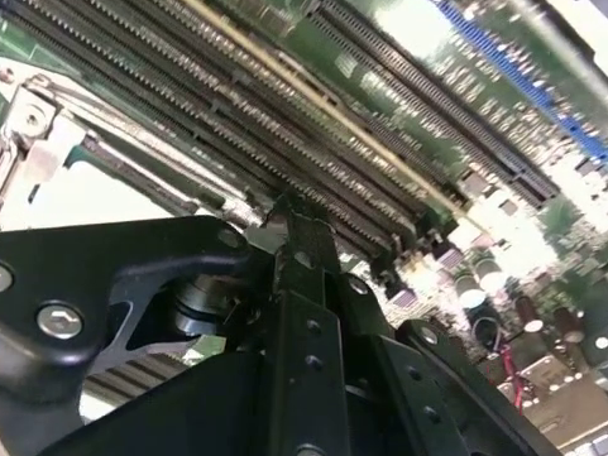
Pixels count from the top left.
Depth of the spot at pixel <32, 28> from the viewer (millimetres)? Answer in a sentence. It's about 131 mm away.
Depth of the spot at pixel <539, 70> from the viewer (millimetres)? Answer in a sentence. It's about 96 mm away.
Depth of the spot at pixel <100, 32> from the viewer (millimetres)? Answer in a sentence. It's about 131 mm away.
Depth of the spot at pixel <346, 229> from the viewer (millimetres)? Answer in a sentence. It's about 165 mm away.
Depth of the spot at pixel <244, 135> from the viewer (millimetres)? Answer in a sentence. It's about 148 mm away.
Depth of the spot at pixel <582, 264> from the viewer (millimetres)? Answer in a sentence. It's about 176 mm away.
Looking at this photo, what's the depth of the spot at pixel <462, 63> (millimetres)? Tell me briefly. About 140 mm.
